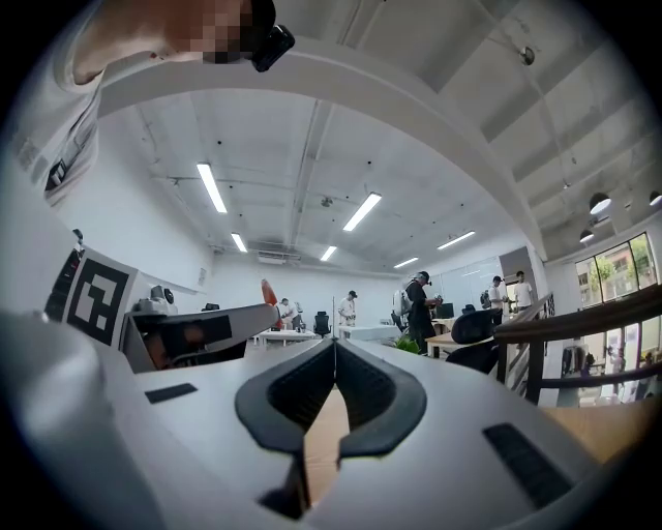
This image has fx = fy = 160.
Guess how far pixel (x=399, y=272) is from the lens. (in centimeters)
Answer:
approximately 690.7 cm
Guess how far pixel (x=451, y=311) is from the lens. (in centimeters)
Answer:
approximately 445.9 cm
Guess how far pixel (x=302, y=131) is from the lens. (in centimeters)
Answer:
approximately 189.9 cm
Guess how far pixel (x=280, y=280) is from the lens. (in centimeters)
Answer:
approximately 579.6 cm
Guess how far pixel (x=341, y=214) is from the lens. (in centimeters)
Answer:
approximately 427.2 cm
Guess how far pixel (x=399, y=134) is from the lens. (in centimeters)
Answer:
approximately 201.9 cm
